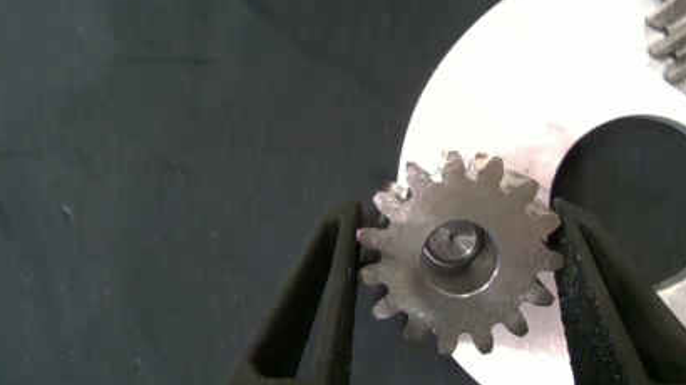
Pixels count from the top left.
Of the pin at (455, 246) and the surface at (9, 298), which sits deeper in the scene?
The farther one is the surface at (9, 298).
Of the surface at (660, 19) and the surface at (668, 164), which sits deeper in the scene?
The farther one is the surface at (668, 164).
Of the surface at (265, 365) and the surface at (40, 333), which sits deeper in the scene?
The farther one is the surface at (40, 333).
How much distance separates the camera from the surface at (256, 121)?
Roughly 174 mm from the viewpoint.
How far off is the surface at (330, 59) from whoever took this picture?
That's 171 mm.
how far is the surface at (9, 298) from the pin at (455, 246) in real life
Approximately 152 mm.
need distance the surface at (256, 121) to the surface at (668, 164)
Approximately 127 mm.
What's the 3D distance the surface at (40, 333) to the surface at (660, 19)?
approx 209 mm
